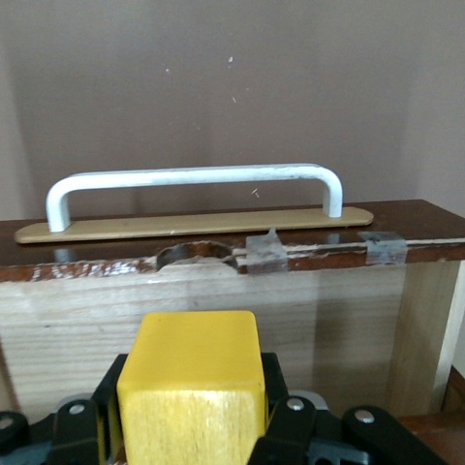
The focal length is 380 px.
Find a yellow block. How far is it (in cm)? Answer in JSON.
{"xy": [192, 397], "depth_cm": 12.4}
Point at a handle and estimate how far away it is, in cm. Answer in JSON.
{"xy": [101, 179], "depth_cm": 19.5}
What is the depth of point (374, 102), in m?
0.340
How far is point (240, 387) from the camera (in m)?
0.123
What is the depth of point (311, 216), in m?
0.213
